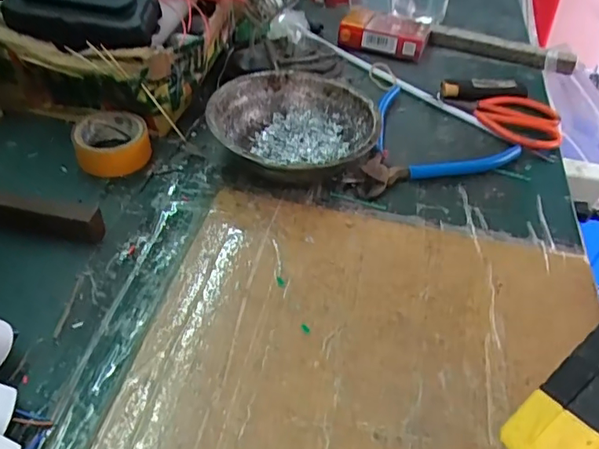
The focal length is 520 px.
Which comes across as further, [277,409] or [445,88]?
[445,88]

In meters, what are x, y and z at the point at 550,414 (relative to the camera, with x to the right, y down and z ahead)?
(0.078, 0.059, 0.161)

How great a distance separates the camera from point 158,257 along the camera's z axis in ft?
1.089

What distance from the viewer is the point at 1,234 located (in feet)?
1.091

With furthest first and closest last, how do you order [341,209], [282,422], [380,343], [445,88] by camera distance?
1. [445,88]
2. [341,209]
3. [380,343]
4. [282,422]

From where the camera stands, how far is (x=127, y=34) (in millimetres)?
376

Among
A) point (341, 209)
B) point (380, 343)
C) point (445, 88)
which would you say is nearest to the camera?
point (380, 343)

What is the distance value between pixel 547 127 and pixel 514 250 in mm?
161

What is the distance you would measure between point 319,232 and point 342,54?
24.9cm

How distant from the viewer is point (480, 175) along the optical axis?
0.412 m

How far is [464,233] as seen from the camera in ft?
1.198

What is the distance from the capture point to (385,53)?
528 mm

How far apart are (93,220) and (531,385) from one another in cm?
27.7

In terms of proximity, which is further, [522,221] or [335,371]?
[522,221]

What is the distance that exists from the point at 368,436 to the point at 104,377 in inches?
5.49

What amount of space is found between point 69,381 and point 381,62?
1.324 feet

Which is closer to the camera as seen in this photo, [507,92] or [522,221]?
[522,221]

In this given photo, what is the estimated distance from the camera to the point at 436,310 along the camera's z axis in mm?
314

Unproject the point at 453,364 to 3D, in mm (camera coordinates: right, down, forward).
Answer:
(86, 78, 289)

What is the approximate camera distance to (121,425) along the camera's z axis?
0.819 ft

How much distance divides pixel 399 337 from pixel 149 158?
0.229 m

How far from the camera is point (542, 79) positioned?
56.4 centimetres

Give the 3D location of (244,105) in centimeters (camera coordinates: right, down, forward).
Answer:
(-4.5, -9.7, 42.2)
